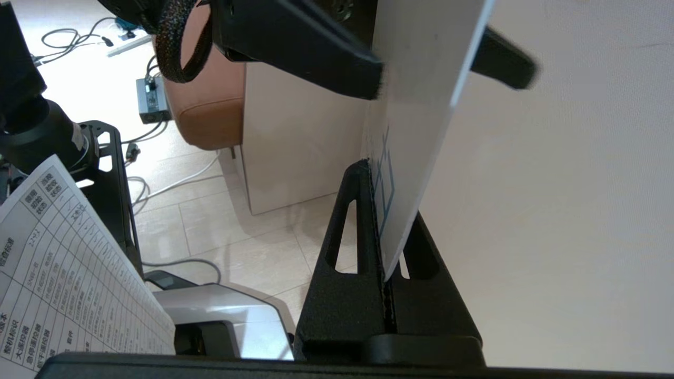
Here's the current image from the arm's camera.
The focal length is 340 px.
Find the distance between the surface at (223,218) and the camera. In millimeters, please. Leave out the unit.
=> 1063
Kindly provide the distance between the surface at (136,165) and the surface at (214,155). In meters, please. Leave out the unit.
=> 0.262
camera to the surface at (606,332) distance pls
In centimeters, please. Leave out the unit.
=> 44.5
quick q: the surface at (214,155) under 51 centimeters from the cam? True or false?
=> false
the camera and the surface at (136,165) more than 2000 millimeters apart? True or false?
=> false
